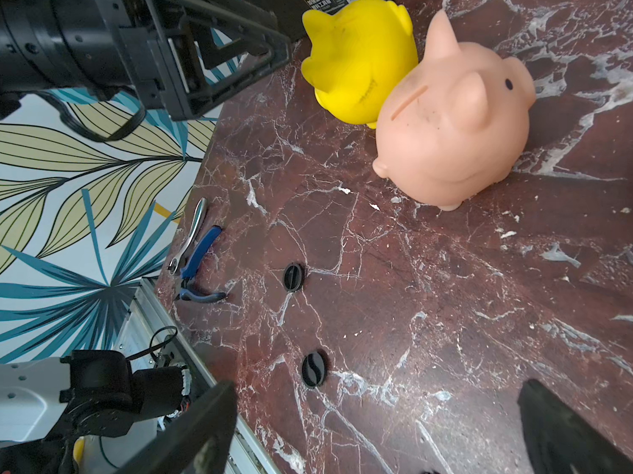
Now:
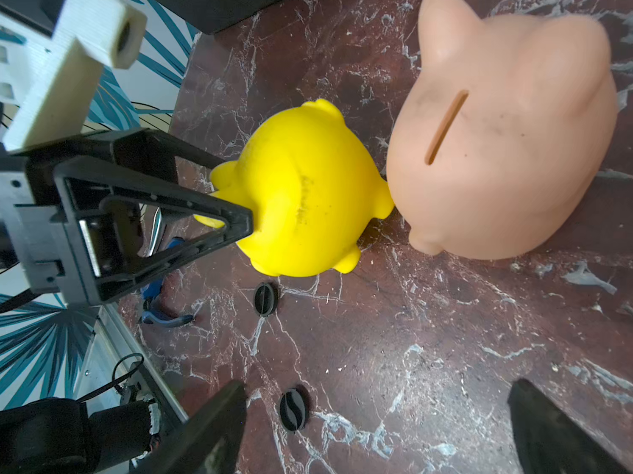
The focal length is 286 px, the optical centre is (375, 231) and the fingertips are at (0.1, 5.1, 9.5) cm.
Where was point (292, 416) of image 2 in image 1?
[312, 375]
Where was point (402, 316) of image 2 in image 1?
[411, 289]
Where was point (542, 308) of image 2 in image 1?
[523, 279]
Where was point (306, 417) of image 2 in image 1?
[324, 376]
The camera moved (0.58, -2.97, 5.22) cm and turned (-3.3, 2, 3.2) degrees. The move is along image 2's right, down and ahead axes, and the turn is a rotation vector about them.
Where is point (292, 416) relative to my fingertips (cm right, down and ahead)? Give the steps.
Same point in image 1: (312, 375)
Lens distortion: small
With the camera's turn undone = (312, 375) rotated by (3.3, -2, -3.2) degrees = (311, 359)
Shift in y = 359 - 416 = -57 px
Pixels from centre = 359 - 231 = 128 px
Depth = (focal length × move down - pixels from centre × move ahead) / shift = (286 × (-2.97) - 128 × 5.22) / (-57) = (-849.42 - 668.16) / (-57) = -1517.58 / (-57) = 26.6 cm
Right of the camera ≈ -7.8 cm
Down from the camera ≈ 16.1 cm
From the fingertips = (right, down, depth) - fingertips = (-7.8, 16.1, 26.6) - (0.1, 5.1, 9.5) = (-7.9, 11.0, 17.1) cm
Between the fingers? no
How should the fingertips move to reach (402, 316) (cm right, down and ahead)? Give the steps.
Same point in image 1: (411, 289)
Lens distortion: small
With the camera's turn undone = (411, 289) rotated by (3.3, -2, -3.2) degrees = (403, 270)
Shift in y = 270 - 316 = -46 px
Pixels from centre = 270 - 231 = 39 px
Depth = (focal length × move down - pixels from centre × move ahead) / shift = (286 × (-2.97) - 39 × 5.22) / (-46) = (-849.42 - 203.58) / (-46) = -1053 / (-46) = 22.9 cm
Right of the camera ≈ 2.2 cm
Down from the camera ≈ 6.3 cm
From the fingertips = (right, down, depth) - fingertips = (2.2, 6.3, 22.9) - (0.1, 5.1, 9.5) = (2.1, 1.2, 13.4) cm
Between the fingers? no
